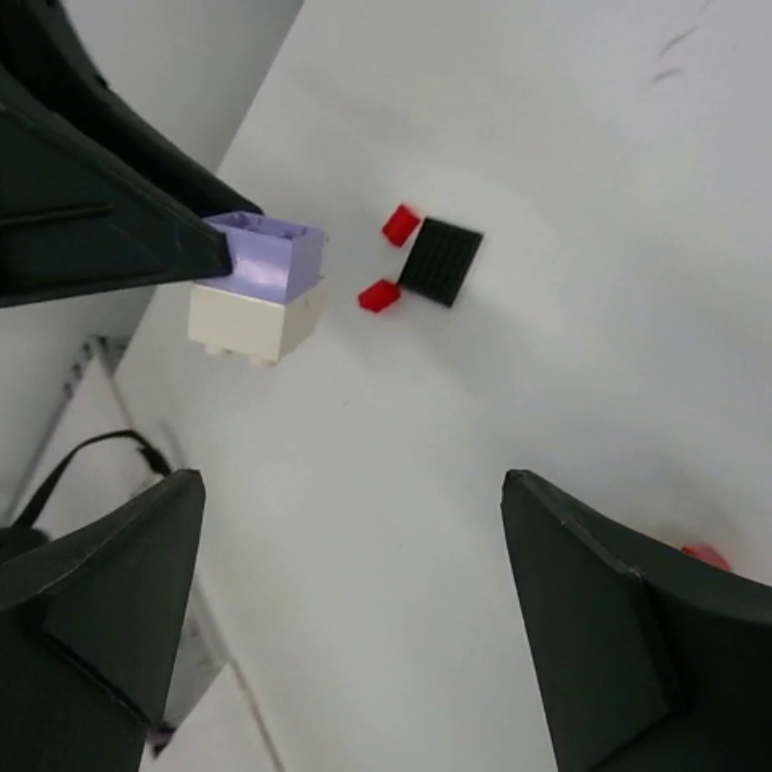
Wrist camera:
Prompt: How far is the small purple brick located at x=277, y=253 displaced sideways from the gripper fingers? In centimetres, please. Reply in plain English.
Response: To line the gripper up with the small purple brick located at x=277, y=253, it needs to move 2.1 centimetres left.

Prompt: In the approach direction, what's the distance between the fingertips and the small purple brick located at x=277, y=253? In centimetres, please. Reply in plain English.
Response: The forward distance from the fingertips along the gripper's pointing direction to the small purple brick located at x=277, y=253 is 7.2 centimetres.

